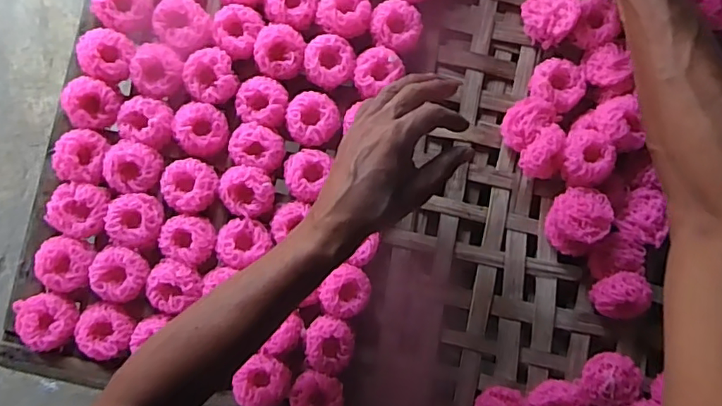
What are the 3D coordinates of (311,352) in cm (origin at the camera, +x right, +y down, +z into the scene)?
(-4.6, 13.9, 50.9)

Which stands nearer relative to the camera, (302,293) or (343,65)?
(302,293)

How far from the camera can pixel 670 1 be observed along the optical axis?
419 mm

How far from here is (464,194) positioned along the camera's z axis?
55.8 centimetres

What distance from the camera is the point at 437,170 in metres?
0.42

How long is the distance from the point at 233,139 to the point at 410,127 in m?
0.21

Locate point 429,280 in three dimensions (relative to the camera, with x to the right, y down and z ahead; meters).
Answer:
(0.068, 0.077, 0.541)

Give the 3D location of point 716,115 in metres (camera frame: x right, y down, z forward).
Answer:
(0.248, -0.061, 0.380)

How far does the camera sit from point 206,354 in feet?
1.32

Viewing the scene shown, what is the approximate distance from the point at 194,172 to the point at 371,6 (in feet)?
0.80

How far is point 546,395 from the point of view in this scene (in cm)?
50.6

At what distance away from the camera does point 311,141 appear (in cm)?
53.8

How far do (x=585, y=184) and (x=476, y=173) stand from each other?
0.340 ft

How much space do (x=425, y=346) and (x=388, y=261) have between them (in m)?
0.09

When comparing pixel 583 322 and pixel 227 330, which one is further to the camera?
pixel 583 322

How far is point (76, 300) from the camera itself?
527mm

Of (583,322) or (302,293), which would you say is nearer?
(302,293)

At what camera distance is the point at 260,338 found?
0.44m

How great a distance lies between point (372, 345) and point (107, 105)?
1.150ft

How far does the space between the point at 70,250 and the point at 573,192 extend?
18.93 inches

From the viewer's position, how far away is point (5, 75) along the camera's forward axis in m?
1.47
